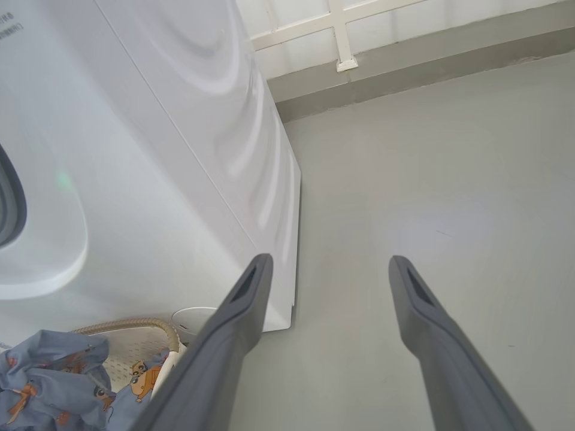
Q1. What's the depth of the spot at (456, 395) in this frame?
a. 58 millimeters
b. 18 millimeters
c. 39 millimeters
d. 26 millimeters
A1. a

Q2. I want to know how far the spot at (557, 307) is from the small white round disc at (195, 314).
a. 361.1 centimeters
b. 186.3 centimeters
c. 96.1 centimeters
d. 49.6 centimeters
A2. d

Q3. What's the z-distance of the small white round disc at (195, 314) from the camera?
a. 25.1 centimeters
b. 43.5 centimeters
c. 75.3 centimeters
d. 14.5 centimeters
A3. b

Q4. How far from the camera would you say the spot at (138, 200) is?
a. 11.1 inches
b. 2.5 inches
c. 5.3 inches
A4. a

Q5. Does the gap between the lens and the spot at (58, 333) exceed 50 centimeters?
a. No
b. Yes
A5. a

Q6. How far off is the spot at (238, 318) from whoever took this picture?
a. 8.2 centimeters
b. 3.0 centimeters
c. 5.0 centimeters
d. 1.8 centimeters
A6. a

